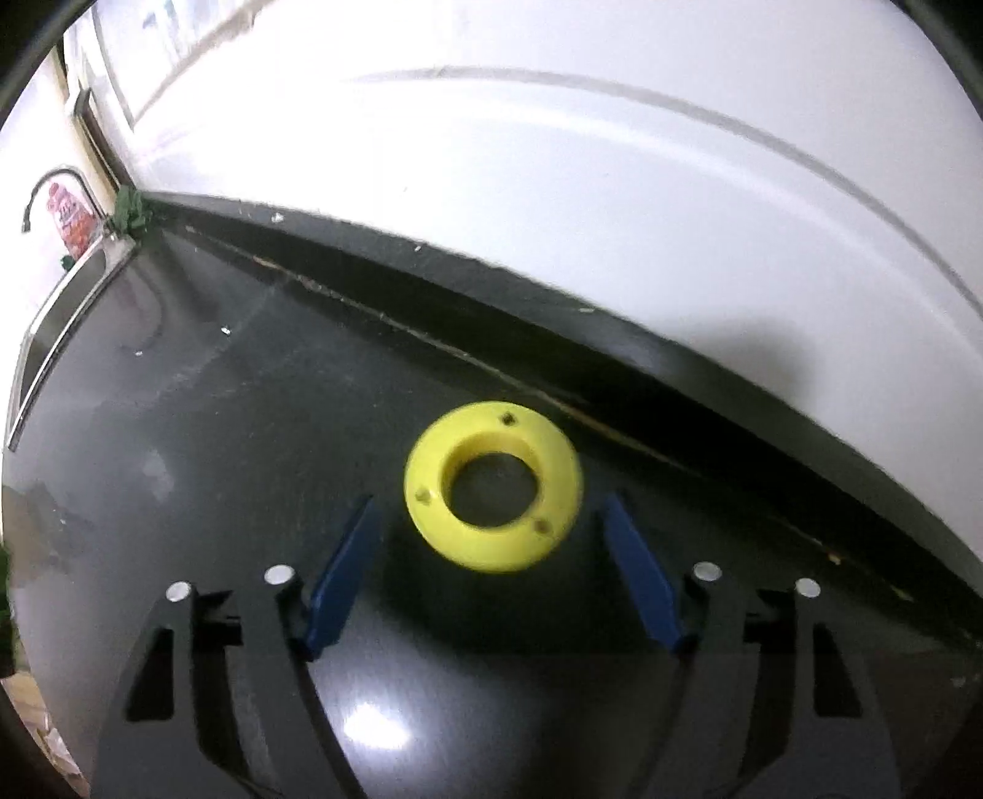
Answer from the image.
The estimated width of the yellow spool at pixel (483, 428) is 0.058 m.
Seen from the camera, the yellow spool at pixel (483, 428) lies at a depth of 0.129 m.
